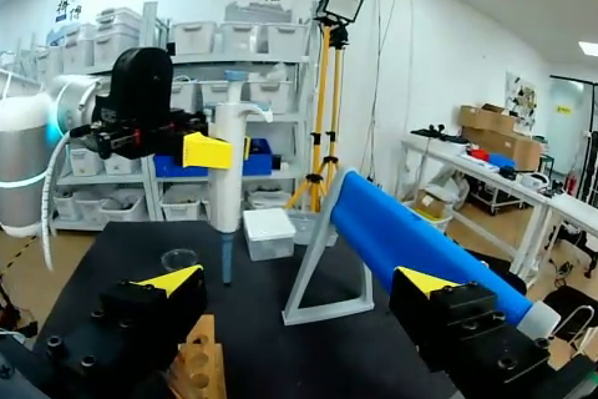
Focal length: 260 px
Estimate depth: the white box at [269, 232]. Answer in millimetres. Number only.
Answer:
562
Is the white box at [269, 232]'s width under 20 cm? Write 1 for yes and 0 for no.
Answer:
1
